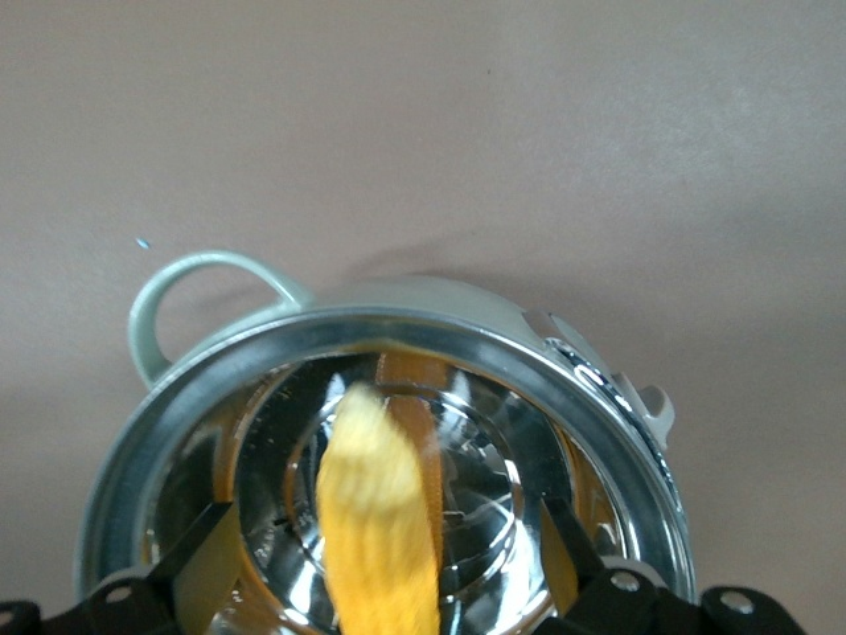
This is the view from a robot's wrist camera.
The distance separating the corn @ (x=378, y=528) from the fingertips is 1.1 in.
